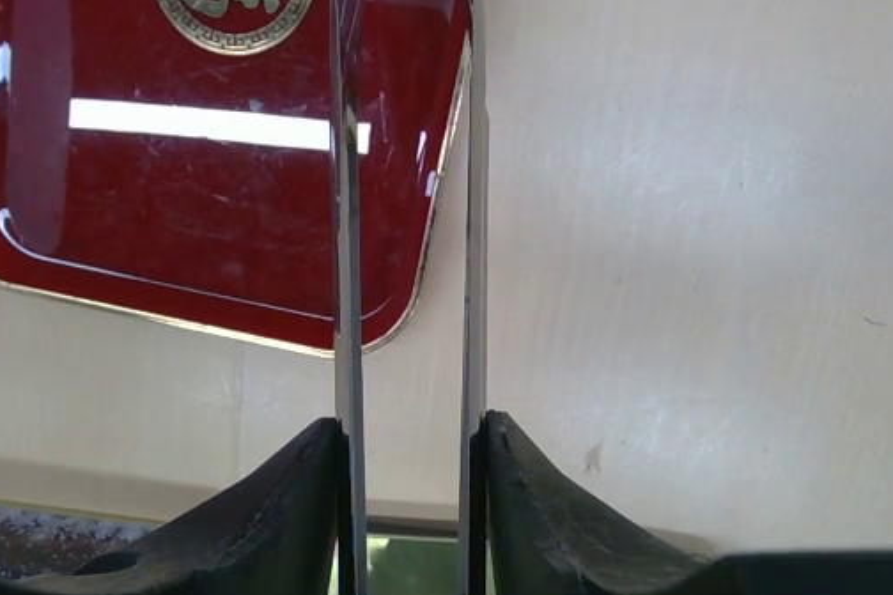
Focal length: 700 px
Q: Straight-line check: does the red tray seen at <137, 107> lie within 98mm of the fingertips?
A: Nope
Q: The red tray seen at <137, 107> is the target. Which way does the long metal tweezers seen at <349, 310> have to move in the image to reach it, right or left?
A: Left
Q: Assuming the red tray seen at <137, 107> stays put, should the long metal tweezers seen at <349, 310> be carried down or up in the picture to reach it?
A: Up
